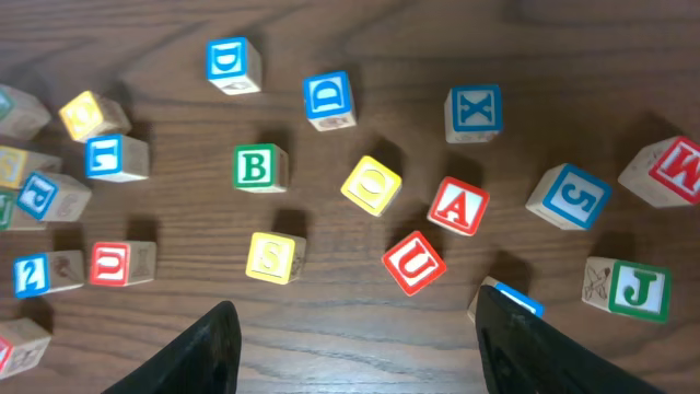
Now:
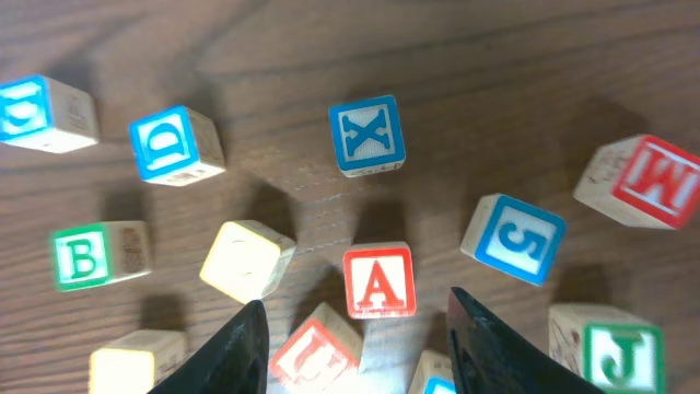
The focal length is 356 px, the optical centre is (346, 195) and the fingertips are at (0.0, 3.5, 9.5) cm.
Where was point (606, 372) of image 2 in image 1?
[626, 297]
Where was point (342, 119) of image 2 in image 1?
[460, 96]
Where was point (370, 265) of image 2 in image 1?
[458, 192]
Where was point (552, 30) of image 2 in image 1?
[621, 58]
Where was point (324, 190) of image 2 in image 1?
[427, 151]
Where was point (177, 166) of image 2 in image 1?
[333, 112]
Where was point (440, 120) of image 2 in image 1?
[523, 111]
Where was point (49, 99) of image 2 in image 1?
[246, 53]
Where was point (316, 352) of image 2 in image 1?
[417, 256]
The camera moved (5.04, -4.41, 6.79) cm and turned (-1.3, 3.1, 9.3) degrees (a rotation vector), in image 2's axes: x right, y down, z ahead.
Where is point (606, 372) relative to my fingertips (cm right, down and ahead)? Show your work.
Same point in image 1: (626, 297)
Lens distortion: small
Corrected for the turn = (626, 297) rotated by (1.3, -3.1, -9.3) degrees = (606, 242)
Parallax in y = 242 - 372 = -130 px
Pixels from centre = 242 - 195 = 47 px
Depth = (focal length · move down - pixels from centre · move ahead) / parallax = (356 · (-4.41) - 47 · 6.79) / (-130) = (-1569.96 - 319.13) / (-130) = -1889.09 / (-130) = 14.5 cm
Right of the camera ≈ 10.8 cm
Down from the camera ≈ 7.3 cm
From the fingertips = (right, down, depth) - fingertips = (10.8, 7.3, 14.5) - (0.0, 3.5, 9.5) = (10.8, 3.8, 5.0) cm
Between the fingers? no
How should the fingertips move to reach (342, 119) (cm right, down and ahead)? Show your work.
Same point in image 1: (460, 96)
Lens distortion: small
Corrected for the turn = (460, 96) rotated by (1.3, -3.1, -9.3) degrees = (422, 73)
Parallax in x = 422 - 342 = 80 px
Pixels from centre = 422 - 346 = 76 px
Depth = (focal length · move right - pixels from centre · move ahead) / parallax = (356 · 5.04 - 76 · 6.79) / 80 = (1794.24 - 516.04) / 80 = 1278.2 / 80 = 16.0 cm
Right of the camera = (x - centre x) · depth / focal length = (342 - 346) · 16.0 / 356 = -0.2 cm
Down from the camera = (y - centre y) · depth / focal length = (119 - 195) · 16.0 / 356 = -3.4 cm
From the fingertips = (right, down, depth) - fingertips = (-0.2, -3.4, 16.0) - (0.0, 3.5, 9.5) = (-0.2, -6.9, 6.5) cm
Between the fingers? no
